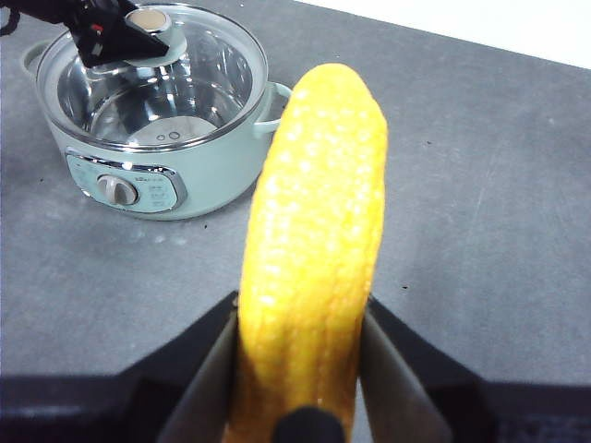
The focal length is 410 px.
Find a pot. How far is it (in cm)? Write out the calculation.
Location: (150, 152)
Edge pixels: (62, 153), (267, 66)
Size in the image = sqrt((267 - 62)**2 + (153 - 66)**2) = 223 px
Actual size ~ 23.0 cm
Depth = focal length * actual size / size in the image = 410 * 23.0 / 223 = 42.3 cm
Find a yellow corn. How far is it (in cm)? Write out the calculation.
Location: (317, 212)
Edge pixels: (246, 247), (373, 266)
Size in the image = sqrt((373 - 246)**2 + (266 - 247)**2) = 128 px
Actual size ~ 3.2 cm
Depth = focal length * actual size / size in the image = 410 * 3.2 / 128 = 10.2 cm
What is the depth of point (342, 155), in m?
0.104
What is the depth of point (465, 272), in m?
0.504
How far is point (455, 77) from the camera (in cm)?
71.1
